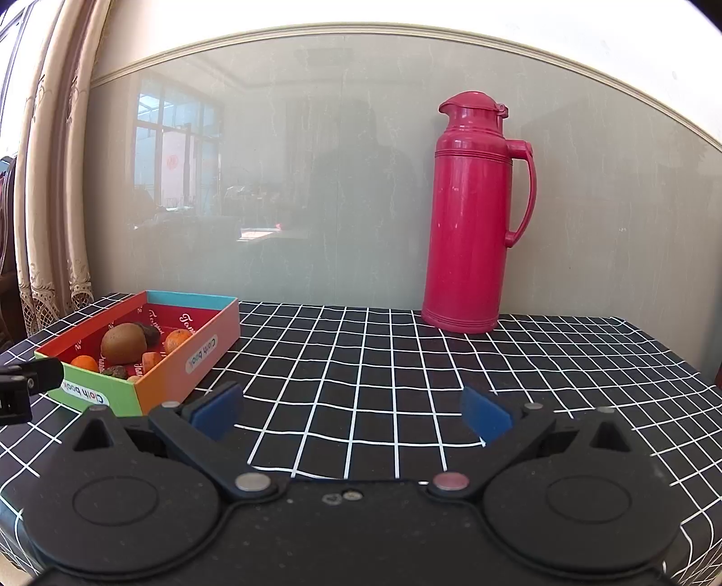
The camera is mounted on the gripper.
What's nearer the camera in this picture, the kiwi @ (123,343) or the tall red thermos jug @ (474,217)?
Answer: the kiwi
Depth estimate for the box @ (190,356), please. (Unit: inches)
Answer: 12.3 inches
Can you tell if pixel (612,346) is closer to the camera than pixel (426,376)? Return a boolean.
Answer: false
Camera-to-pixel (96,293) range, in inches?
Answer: 26.9 inches
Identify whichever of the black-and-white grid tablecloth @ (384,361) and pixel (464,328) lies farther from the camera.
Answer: pixel (464,328)
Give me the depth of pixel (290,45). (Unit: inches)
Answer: 19.6 inches
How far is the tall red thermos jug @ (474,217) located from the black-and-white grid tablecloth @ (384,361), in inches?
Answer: 9.9 inches
